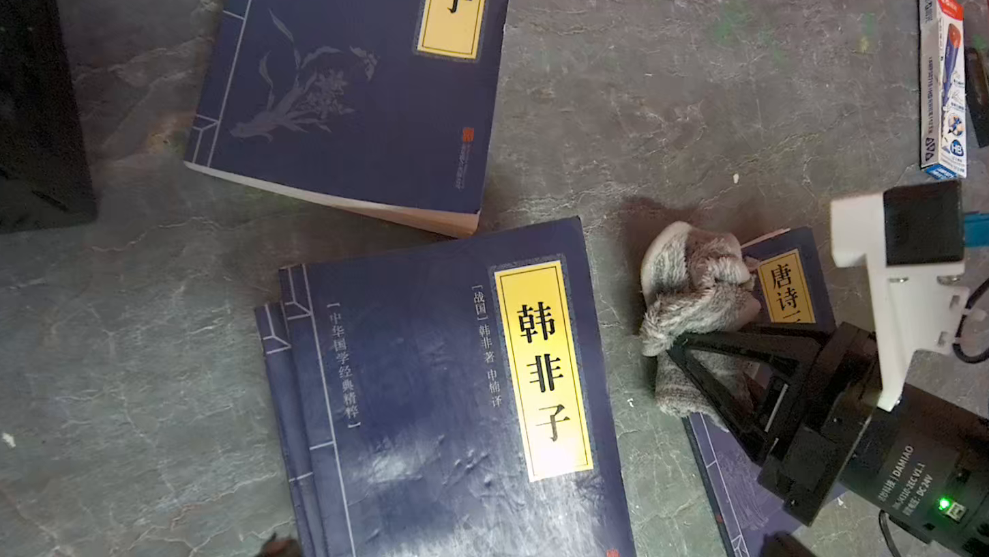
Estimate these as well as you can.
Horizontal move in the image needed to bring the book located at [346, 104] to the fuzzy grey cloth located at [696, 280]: right.
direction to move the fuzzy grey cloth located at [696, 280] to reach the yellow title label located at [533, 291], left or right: left
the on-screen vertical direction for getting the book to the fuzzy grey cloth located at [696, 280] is down
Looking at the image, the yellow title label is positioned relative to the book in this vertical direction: down.
